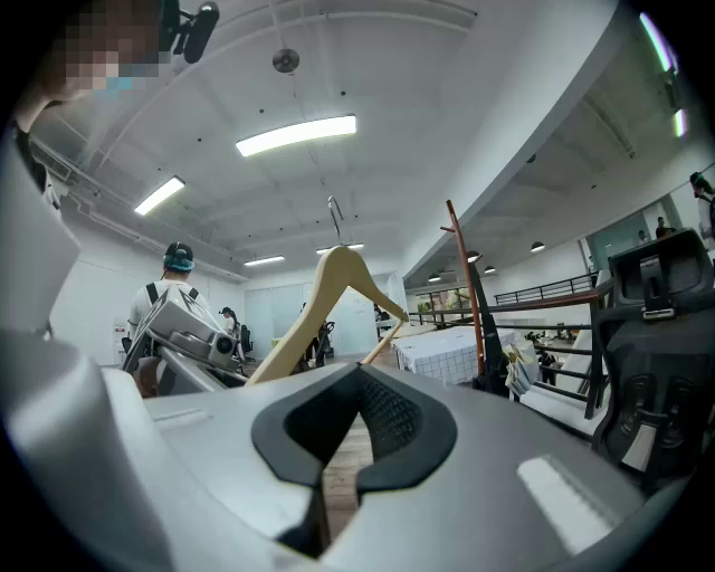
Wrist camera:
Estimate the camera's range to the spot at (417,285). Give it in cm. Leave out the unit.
654.8
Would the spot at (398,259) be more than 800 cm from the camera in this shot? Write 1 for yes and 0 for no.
0
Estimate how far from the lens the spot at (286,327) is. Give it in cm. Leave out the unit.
489.5
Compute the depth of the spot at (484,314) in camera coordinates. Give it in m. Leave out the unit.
0.697
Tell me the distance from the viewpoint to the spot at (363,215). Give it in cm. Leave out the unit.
424.3
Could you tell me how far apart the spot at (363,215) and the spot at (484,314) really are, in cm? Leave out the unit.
407.5
